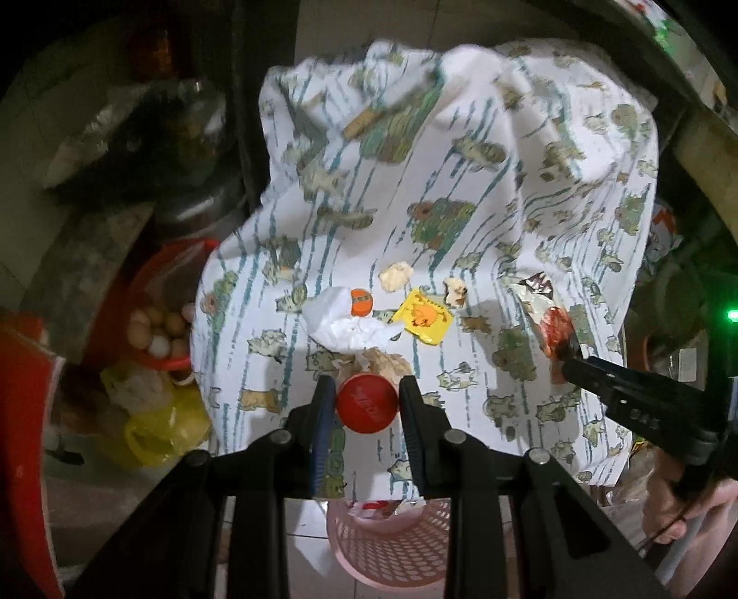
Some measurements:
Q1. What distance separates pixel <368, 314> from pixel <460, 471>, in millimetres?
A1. That's roughly 250 mm.

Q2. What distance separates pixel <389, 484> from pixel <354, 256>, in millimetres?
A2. That's roughly 240 mm.

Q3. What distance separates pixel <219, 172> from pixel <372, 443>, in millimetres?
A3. That's roughly 458 mm.

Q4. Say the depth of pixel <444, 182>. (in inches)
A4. 9.1 in from the camera.

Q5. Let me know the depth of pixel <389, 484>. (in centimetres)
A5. That's 21.9 cm.

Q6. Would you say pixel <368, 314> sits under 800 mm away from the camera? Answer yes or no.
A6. Yes.

